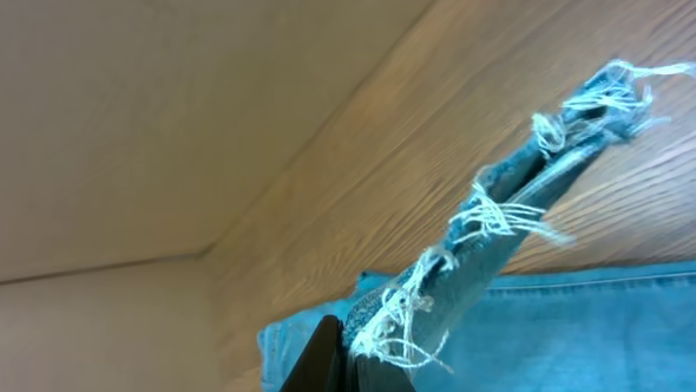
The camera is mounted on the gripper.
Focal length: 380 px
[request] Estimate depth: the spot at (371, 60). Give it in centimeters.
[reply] 68.0 centimeters
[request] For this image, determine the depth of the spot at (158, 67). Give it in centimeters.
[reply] 53.0 centimeters
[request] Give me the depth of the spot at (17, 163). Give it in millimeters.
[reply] 581 millimeters
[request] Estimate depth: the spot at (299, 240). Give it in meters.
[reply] 0.833 meters
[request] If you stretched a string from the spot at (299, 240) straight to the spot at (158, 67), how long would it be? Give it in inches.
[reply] 17.3 inches
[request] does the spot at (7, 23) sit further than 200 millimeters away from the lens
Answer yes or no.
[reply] yes
